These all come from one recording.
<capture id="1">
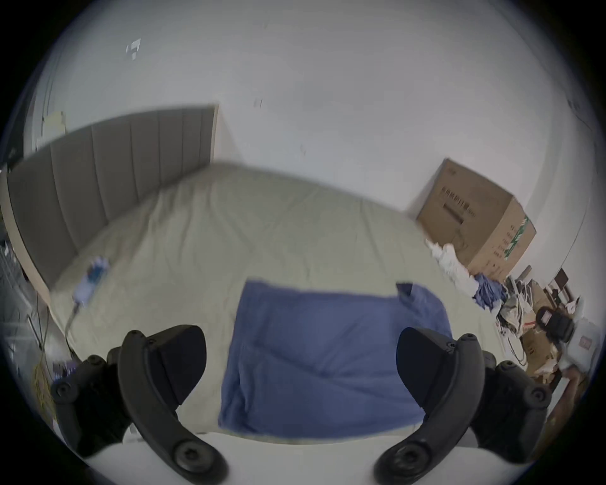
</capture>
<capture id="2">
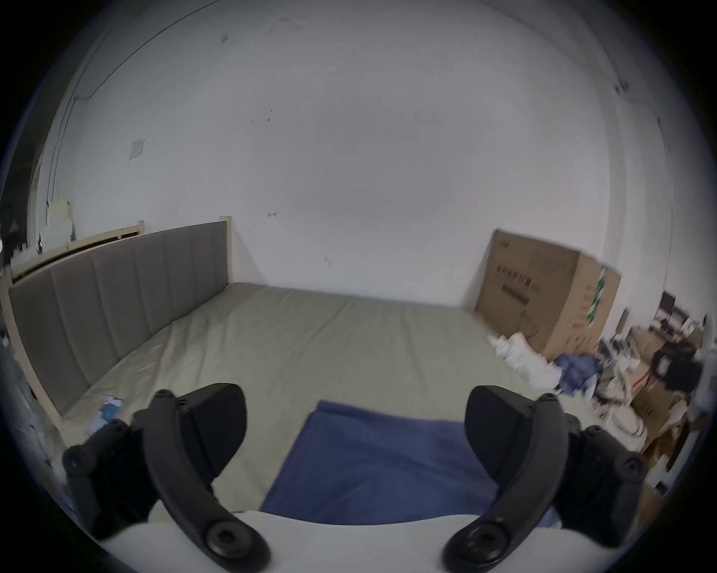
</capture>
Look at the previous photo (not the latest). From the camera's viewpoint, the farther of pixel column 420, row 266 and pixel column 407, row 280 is pixel column 420, row 266.
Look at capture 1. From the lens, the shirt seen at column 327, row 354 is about 30.5 cm away.
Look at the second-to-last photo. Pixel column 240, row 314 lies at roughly 32.7 cm from the camera.
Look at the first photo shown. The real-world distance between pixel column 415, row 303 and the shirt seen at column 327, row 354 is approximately 32.1 cm.
